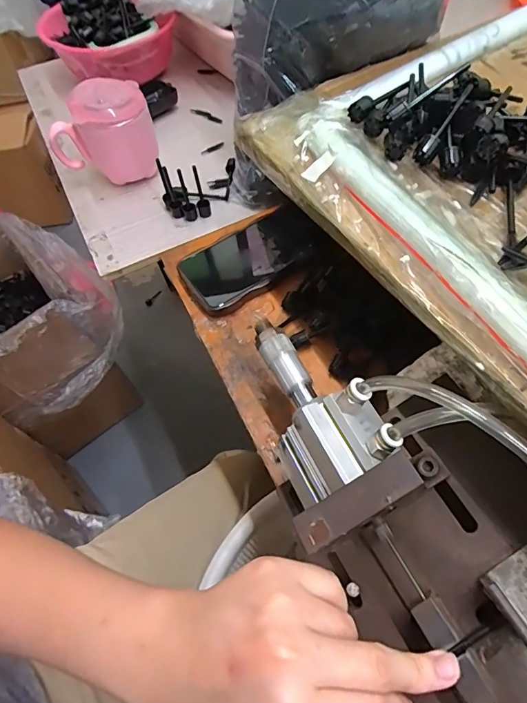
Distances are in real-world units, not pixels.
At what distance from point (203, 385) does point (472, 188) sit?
3.454 feet

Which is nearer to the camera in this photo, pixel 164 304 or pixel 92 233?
pixel 92 233

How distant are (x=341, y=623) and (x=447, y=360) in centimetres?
18.7

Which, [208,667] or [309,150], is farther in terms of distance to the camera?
[309,150]

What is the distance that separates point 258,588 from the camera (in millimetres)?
212

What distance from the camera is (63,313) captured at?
31.52 inches

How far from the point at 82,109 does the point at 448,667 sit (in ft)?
1.79

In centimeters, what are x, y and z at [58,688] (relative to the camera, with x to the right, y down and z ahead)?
(-16.8, 27.6, 38.4)

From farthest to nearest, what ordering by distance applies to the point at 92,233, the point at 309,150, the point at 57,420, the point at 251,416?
the point at 57,420 → the point at 92,233 → the point at 251,416 → the point at 309,150

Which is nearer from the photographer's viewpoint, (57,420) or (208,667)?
(208,667)

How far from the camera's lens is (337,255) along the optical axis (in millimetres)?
419

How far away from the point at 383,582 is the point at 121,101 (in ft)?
1.64

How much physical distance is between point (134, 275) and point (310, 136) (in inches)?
45.82

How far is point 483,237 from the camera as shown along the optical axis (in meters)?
0.26

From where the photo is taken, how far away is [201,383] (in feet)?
4.14

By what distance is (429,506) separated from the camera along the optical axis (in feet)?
0.91

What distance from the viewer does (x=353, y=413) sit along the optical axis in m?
0.26

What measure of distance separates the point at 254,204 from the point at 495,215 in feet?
0.93

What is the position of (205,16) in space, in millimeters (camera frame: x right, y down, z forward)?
(-72, -415, 519)

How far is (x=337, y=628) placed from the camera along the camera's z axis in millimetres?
213

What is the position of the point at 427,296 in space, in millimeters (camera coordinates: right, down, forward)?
(93, -32, 241)

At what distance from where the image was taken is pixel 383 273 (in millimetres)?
260

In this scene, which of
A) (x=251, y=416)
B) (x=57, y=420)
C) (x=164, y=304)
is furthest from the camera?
(x=164, y=304)
